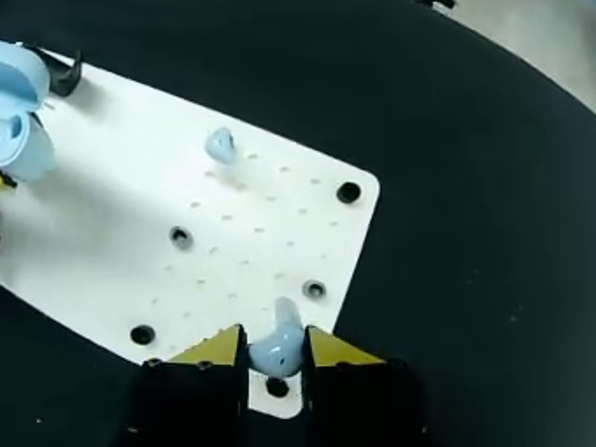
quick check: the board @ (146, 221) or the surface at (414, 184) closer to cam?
board @ (146, 221)
